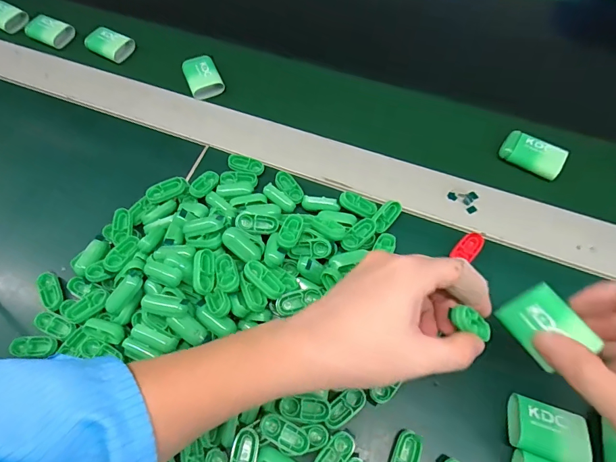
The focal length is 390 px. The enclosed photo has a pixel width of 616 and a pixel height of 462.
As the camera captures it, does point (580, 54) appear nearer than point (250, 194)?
No

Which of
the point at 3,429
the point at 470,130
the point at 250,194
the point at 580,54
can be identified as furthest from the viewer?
the point at 580,54

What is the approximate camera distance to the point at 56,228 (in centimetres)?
53.1

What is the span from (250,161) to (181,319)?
0.530ft

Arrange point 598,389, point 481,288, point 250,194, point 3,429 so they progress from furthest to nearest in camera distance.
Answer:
point 250,194, point 481,288, point 598,389, point 3,429

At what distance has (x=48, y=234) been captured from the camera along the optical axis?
523 mm

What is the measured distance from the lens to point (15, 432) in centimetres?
18.1

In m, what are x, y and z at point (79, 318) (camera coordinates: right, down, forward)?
(-0.174, 0.066, 0.282)

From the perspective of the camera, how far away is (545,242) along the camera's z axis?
0.344 meters

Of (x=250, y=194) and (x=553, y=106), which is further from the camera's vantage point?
(x=553, y=106)

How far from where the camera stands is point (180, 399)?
0.661ft

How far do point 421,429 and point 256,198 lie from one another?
0.709 ft

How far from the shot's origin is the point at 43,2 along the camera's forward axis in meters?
0.488

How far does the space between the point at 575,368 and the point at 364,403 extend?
0.127 metres

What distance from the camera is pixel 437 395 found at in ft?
0.947

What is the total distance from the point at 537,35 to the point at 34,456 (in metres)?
0.744

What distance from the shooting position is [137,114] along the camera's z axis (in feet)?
1.315

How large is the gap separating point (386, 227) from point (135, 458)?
24.5 centimetres

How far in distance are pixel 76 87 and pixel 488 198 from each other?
17.15 inches

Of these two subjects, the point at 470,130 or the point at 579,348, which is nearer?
the point at 579,348

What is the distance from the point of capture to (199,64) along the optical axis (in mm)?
413

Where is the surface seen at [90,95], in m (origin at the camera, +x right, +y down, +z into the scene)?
(-0.237, -0.148, 0.405)

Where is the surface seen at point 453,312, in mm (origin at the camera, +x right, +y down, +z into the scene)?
(87, 49, 247)
